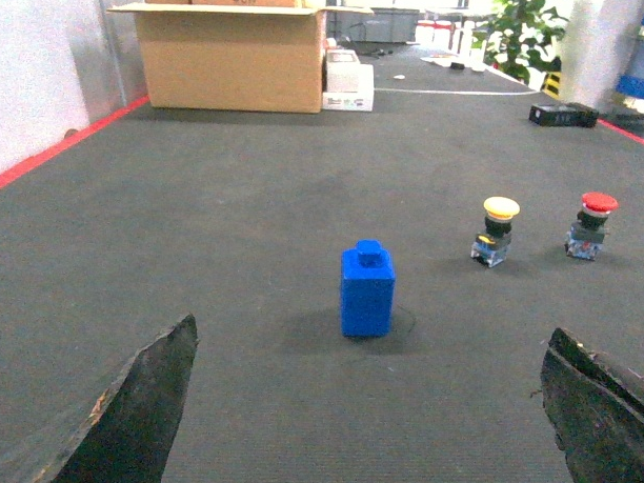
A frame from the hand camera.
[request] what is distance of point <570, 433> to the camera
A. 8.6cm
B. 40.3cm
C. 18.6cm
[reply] A. 8.6cm
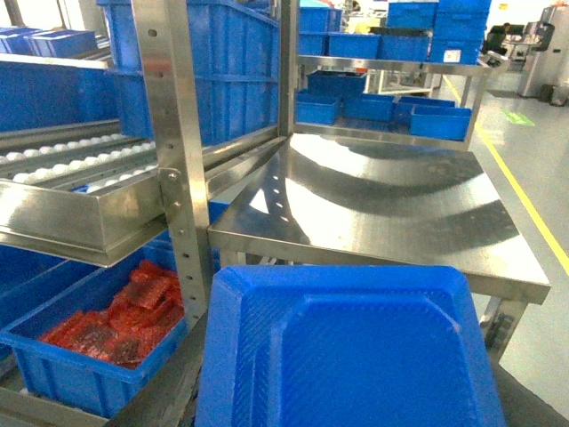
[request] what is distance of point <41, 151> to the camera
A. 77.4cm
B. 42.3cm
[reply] A. 77.4cm
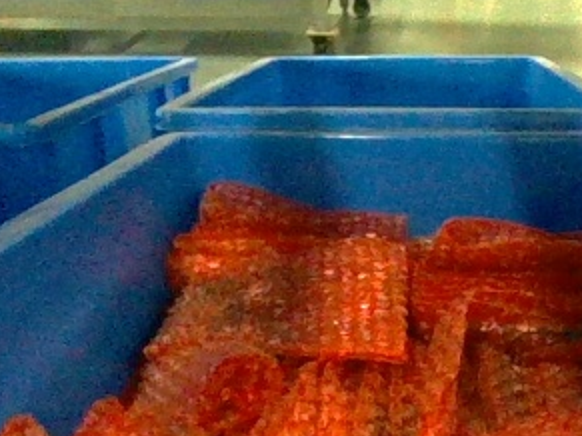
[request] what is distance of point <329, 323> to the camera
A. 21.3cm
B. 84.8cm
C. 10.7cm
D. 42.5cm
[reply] D. 42.5cm
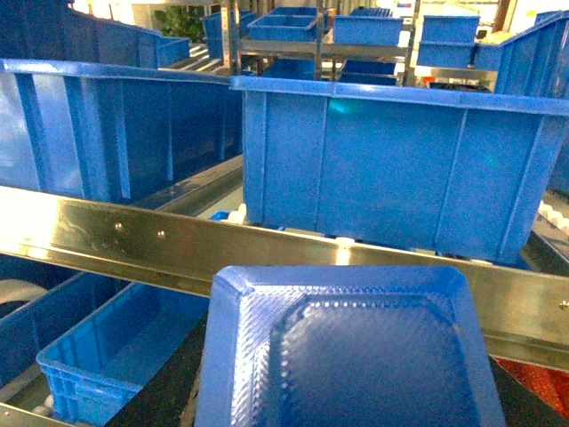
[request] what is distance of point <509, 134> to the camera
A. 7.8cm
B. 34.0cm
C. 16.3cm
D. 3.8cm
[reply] B. 34.0cm
